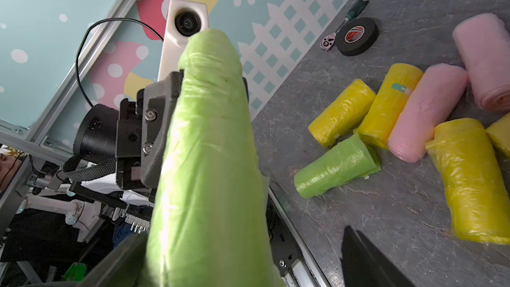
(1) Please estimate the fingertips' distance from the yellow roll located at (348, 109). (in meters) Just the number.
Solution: 0.411
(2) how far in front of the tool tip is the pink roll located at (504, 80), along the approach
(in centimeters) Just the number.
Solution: 23.2
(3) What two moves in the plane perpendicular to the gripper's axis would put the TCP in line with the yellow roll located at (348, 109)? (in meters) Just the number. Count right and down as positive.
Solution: (0.193, 0.109)
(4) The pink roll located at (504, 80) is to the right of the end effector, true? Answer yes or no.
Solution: yes
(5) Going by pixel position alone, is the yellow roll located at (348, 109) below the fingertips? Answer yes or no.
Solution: no
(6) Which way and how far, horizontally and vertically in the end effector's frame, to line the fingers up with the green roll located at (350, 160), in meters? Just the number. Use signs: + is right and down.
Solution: (0.176, 0.156)
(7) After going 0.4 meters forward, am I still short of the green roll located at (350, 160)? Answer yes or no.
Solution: no
